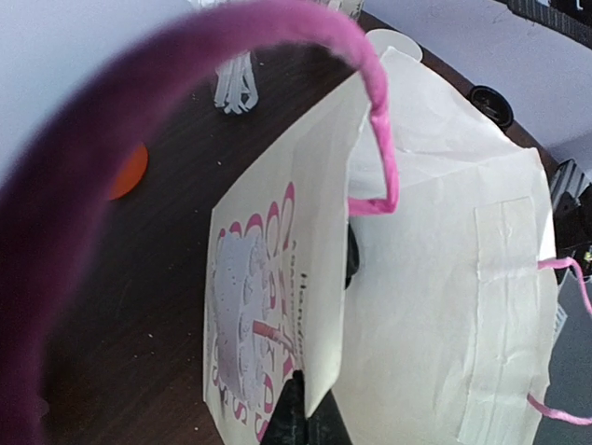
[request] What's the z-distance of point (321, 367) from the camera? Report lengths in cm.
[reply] Looks like 7.8 centimeters.
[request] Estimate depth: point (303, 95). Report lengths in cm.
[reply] Approximately 49.5 centimeters.
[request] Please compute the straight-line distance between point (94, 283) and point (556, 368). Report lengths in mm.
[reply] roughly 694 millimeters
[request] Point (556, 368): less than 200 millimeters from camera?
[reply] no
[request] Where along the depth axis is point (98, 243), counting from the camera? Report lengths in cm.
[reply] About 38.1 centimeters.
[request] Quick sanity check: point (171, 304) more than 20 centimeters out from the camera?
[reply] yes
